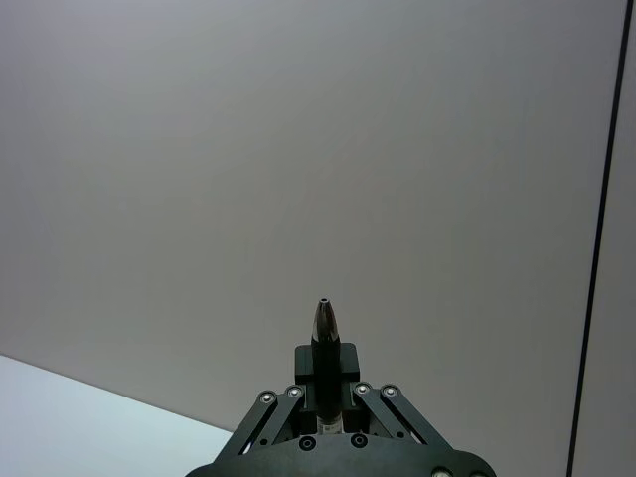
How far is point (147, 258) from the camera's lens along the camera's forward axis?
1.828ft

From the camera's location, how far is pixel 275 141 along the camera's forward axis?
449 mm

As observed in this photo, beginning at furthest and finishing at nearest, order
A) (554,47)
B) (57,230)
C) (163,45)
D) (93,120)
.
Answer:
1. (57,230)
2. (93,120)
3. (163,45)
4. (554,47)

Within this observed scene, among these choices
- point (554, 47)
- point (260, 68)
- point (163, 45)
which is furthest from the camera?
point (163, 45)

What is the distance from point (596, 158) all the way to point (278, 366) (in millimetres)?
398

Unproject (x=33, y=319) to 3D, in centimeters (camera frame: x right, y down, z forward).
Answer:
(-51.6, 14.8, 70.8)

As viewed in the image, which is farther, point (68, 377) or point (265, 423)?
point (68, 377)

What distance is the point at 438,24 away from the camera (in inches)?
13.92

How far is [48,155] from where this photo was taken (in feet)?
2.025

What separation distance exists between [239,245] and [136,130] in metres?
0.217

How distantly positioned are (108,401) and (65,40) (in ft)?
1.734

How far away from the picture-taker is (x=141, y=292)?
0.571 m

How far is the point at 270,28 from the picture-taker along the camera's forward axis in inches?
16.78

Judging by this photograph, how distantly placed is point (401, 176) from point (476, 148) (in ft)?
0.239

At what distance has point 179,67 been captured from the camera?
483 millimetres

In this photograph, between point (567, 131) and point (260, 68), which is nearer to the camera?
point (567, 131)

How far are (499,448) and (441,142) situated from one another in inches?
12.04

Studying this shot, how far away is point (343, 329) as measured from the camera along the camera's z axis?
444 mm

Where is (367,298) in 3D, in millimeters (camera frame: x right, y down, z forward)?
(56, 65, 426)

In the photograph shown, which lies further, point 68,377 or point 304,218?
point 68,377

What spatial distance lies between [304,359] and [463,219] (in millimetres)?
274

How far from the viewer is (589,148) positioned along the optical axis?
31.9 cm

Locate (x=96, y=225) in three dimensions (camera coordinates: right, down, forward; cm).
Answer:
(-33.2, -2.1, 59.0)
